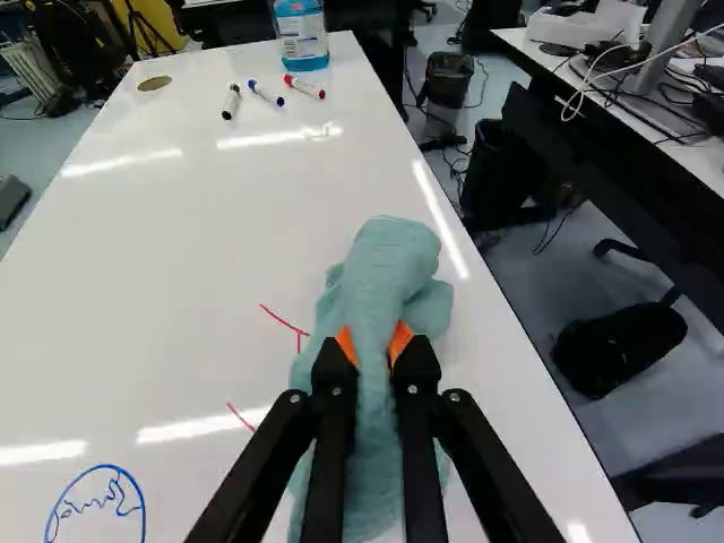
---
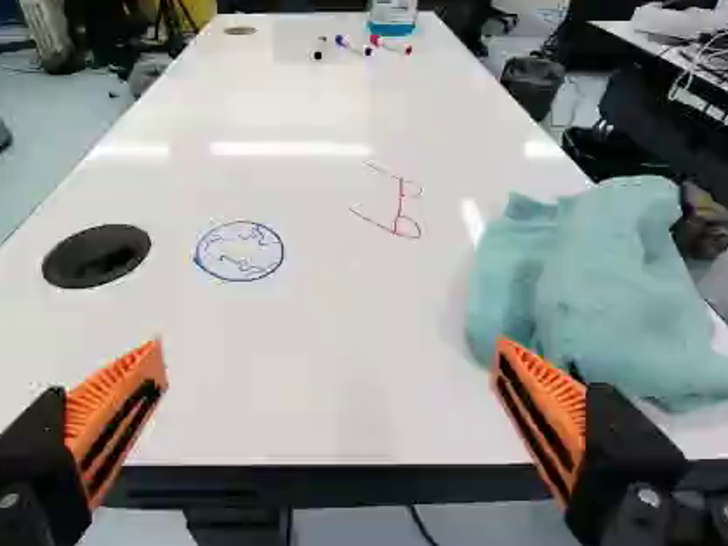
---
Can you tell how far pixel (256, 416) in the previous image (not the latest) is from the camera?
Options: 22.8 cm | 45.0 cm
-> 22.8 cm
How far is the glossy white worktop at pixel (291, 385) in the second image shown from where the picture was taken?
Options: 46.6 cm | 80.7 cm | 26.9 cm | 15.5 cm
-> 26.9 cm
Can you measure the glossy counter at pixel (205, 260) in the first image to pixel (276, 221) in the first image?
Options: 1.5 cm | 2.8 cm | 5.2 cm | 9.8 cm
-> 9.8 cm
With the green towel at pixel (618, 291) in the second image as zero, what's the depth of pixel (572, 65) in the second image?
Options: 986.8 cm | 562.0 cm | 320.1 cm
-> 320.1 cm
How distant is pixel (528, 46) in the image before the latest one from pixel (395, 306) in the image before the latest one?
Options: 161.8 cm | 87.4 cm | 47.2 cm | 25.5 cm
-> 87.4 cm
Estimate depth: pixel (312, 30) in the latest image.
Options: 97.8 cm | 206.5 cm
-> 97.8 cm
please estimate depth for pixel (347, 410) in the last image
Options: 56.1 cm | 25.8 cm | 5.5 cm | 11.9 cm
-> 25.8 cm
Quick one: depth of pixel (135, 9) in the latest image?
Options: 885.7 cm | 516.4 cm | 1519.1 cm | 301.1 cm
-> 301.1 cm
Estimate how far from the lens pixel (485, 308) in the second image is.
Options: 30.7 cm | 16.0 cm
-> 30.7 cm
